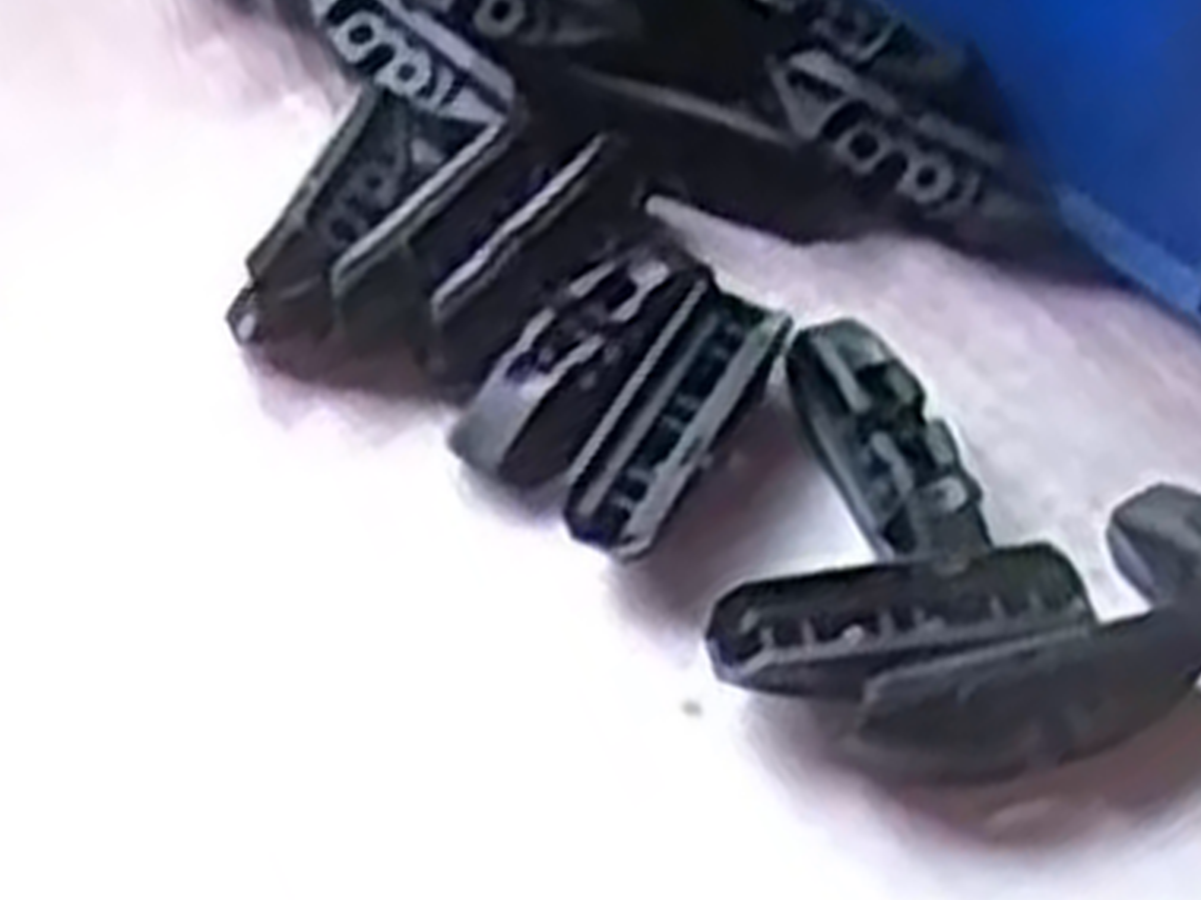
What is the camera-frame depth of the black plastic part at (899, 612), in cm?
47.2
